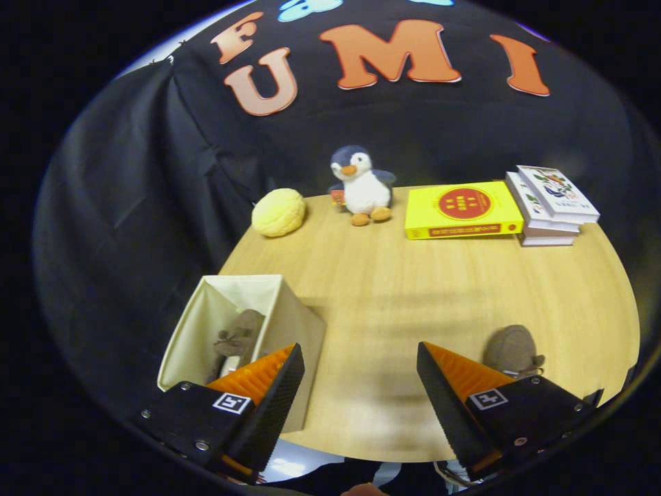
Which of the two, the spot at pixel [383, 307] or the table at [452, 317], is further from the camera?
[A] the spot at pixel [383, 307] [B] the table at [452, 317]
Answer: [A] the spot at pixel [383, 307]
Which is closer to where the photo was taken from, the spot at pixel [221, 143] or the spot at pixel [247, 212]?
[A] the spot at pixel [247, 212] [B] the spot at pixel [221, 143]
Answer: [B] the spot at pixel [221, 143]
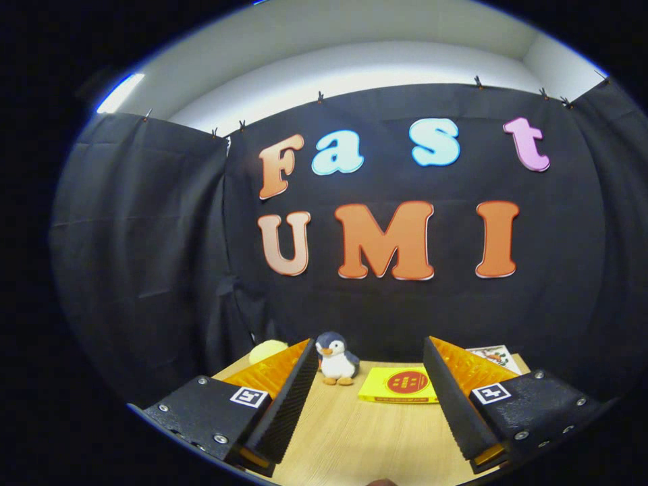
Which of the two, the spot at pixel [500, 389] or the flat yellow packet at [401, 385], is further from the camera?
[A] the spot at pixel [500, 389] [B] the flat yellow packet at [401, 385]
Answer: [B] the flat yellow packet at [401, 385]
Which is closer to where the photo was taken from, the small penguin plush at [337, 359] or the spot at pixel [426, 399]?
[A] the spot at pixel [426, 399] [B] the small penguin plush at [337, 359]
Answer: [A] the spot at pixel [426, 399]
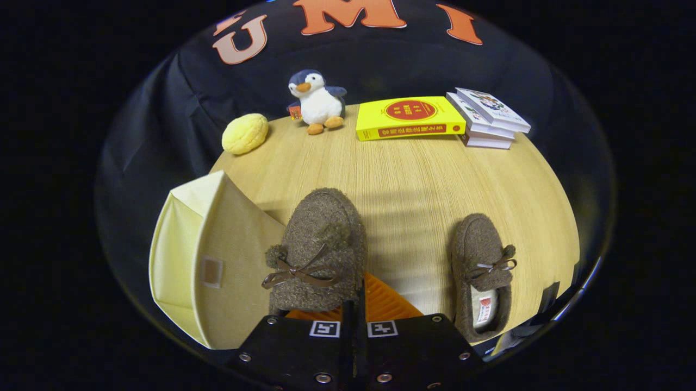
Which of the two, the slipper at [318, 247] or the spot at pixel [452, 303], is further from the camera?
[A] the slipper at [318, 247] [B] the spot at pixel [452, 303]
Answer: [B] the spot at pixel [452, 303]
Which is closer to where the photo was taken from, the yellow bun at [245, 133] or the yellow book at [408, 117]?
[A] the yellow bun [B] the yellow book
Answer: [B] the yellow book
